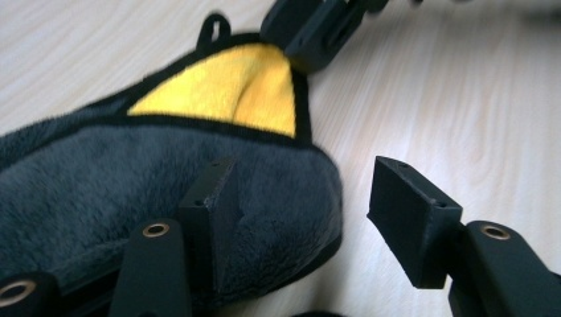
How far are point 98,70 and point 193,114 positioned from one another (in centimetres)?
10.0

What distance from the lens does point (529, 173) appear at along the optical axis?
0.151 m

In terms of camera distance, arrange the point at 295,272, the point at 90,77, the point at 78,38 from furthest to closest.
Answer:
the point at 78,38
the point at 90,77
the point at 295,272

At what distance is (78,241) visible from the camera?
8.6cm

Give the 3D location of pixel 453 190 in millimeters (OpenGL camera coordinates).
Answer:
(89, -17, -148)

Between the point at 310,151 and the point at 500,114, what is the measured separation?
13.4 centimetres

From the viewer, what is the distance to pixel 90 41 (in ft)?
0.723

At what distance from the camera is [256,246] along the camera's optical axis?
0.088 m

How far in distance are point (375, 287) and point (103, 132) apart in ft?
0.418

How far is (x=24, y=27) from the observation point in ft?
0.762

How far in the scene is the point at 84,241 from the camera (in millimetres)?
86

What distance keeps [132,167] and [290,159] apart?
56mm

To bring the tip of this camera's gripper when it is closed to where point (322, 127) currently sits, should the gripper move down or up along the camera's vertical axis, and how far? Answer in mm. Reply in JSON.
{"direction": "up", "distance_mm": 26}

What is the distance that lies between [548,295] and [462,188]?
0.365 feet

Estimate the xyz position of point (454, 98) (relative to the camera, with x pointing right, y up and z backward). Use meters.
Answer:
(0.109, 0.038, -0.180)

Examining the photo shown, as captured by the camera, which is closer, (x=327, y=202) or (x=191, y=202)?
(x=191, y=202)

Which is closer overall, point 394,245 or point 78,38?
point 394,245

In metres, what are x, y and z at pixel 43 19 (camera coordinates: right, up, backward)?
(-0.197, 0.116, -0.237)

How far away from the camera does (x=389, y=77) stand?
0.627 feet

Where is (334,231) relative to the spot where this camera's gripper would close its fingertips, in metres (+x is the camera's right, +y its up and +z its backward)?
(0.014, -0.025, -0.015)

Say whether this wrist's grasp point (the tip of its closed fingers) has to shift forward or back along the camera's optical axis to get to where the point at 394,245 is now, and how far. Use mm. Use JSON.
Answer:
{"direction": "back", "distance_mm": 28}

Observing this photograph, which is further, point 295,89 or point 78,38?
point 78,38

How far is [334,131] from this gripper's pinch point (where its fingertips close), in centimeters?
6.5

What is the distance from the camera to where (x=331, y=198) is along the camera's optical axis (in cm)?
11.2

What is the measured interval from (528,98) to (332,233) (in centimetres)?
15.7

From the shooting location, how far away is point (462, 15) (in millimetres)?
223

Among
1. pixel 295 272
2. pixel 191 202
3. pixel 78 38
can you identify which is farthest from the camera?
pixel 78 38
